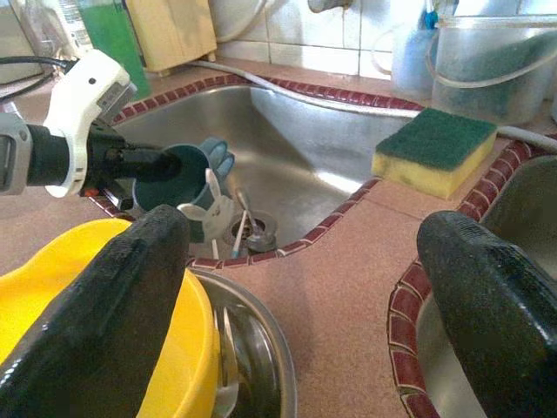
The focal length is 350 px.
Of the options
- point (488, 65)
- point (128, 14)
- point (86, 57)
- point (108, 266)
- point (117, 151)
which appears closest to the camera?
point (108, 266)

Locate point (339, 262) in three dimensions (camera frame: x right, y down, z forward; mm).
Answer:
(38, 37, 223)

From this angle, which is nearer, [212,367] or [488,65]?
[212,367]

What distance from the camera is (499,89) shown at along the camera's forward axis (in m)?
0.309

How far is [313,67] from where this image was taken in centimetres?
57.8

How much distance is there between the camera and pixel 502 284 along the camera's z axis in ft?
0.214

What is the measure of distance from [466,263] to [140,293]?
0.068m

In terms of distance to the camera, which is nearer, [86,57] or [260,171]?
[86,57]

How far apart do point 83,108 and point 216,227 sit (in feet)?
0.496

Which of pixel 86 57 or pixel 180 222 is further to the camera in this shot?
pixel 86 57

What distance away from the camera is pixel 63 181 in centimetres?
24.9

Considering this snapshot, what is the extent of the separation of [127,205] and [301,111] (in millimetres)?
317

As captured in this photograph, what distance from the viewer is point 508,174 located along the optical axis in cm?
29.4

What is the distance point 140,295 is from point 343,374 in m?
0.128

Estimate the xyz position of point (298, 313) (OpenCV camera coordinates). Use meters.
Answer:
(0.010, 0.060, 0.194)

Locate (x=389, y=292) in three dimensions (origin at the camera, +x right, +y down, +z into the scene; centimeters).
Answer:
(6.3, 5.0, 20.0)

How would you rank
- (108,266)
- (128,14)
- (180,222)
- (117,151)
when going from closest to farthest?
1. (108,266)
2. (180,222)
3. (117,151)
4. (128,14)

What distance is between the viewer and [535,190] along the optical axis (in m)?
0.325

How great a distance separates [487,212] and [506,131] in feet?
0.333

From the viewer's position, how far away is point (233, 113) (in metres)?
0.609

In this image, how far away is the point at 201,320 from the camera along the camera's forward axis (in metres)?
0.128

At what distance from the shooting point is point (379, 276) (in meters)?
0.210

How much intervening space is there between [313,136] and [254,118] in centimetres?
12.6
